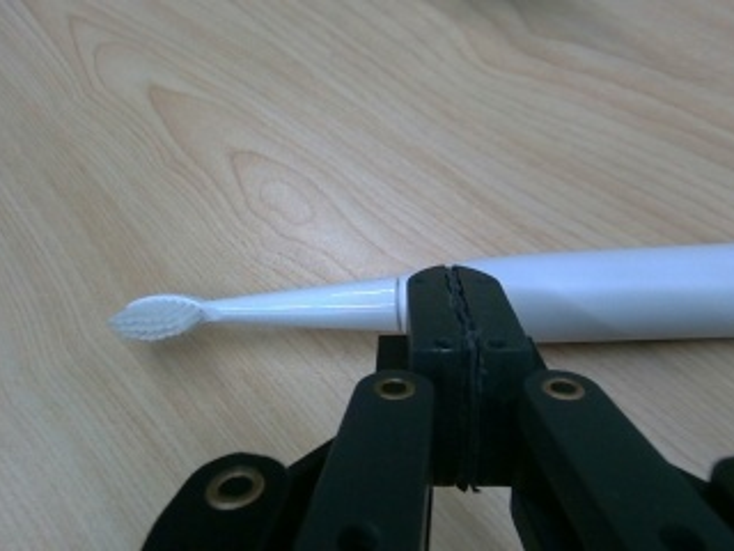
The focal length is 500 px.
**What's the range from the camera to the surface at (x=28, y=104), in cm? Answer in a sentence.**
Measured from the camera, the surface at (x=28, y=104) is 22 cm away.

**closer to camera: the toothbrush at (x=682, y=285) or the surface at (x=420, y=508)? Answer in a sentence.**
Of the toothbrush at (x=682, y=285) and the surface at (x=420, y=508), the camera is closer to the surface at (x=420, y=508).

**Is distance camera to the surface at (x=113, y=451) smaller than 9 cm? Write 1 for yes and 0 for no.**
0

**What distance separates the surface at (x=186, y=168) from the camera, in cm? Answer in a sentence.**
Measured from the camera, the surface at (x=186, y=168) is 19 cm away.

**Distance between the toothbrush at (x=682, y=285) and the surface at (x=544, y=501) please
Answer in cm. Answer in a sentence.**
The toothbrush at (x=682, y=285) and the surface at (x=544, y=501) are 9 cm apart.

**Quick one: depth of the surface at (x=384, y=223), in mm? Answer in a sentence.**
In this image, the depth of the surface at (x=384, y=223) is roughly 167 mm.

